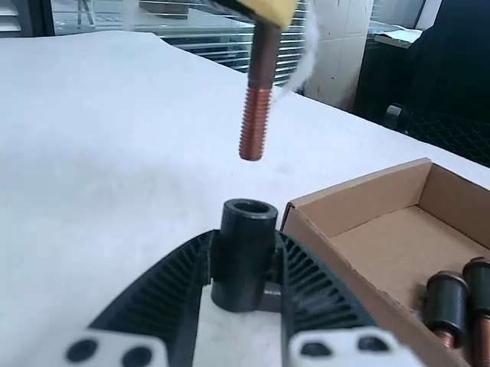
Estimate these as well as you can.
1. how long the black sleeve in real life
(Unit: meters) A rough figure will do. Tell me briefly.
Roughly 0.04 m at its longest.
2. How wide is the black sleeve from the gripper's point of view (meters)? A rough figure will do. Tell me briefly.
I'd put it at 0.02 m.
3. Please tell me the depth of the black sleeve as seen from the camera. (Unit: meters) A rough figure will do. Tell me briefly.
The black sleeve sits about 0.12 m away.
